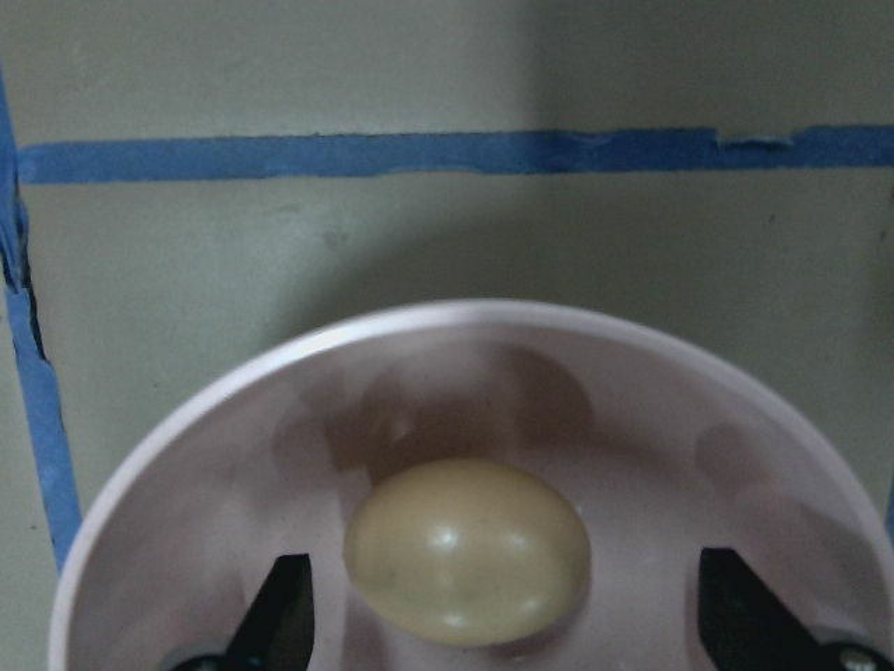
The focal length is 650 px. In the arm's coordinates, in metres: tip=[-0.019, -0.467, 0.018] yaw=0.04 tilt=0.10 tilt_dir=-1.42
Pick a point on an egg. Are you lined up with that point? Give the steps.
Egg: pixel (467, 552)
Going straight down, the gripper lands at: (501, 570)
Error right in the image ≈ -0.008 m
Error up in the image ≈ 0.014 m
Image right, in the arm's axes = (cos(yaw), sin(yaw)) = (cos(0.04), sin(0.04)) = (0.999, 0.040)
Image up, in the arm's axes = (-sin(yaw), cos(yaw)) = (-0.040, 0.999)
Move = error right · image right + error up · image up = -0.008 · (0.999, 0.040) + 0.014 · (-0.040, 0.999) = (-0.009, 0.014) m
Goal = tip + move = (-0.019, -0.467) + (-0.009, 0.014) = (-0.028, -0.453) m
Distance to move = √((-0.009)² + 0.014²) = 0.017 m
Lined up (within 0.02 m)? 0.017 < 0.02, so yes
